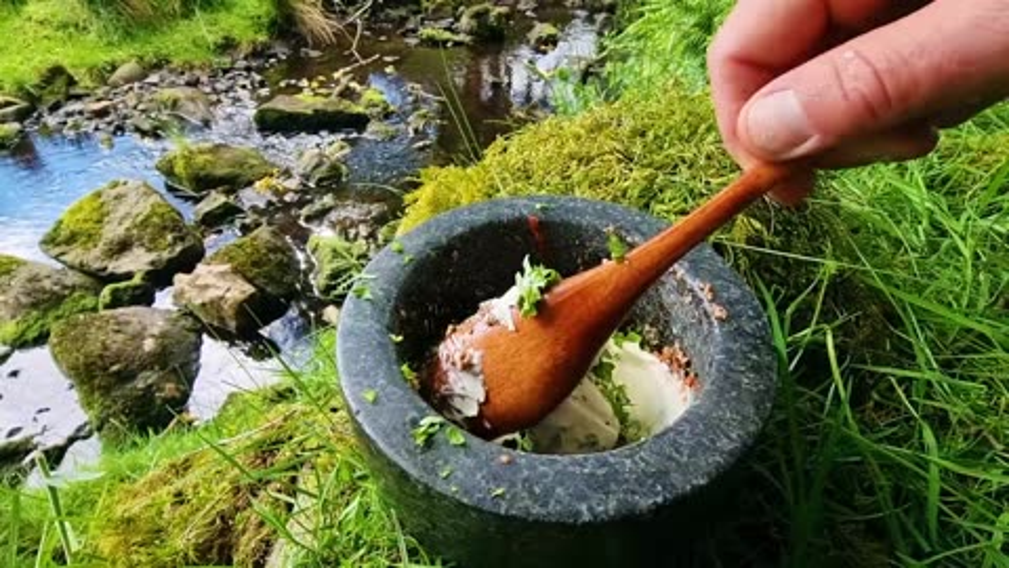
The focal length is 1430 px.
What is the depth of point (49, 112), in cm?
420.3
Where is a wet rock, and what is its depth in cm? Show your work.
Location: (122, 234)
Edge pixels: (47, 232), (198, 236)
Size in the image = √((198 - 47)² + (236 - 232)²) = 151 px
Actual size ≈ 38.0 cm
Depth = focal length · actual size / size in the image = 1430 · 38.0 / 151 = 359.9 cm
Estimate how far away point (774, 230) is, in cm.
196.9
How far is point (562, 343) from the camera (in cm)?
166.9
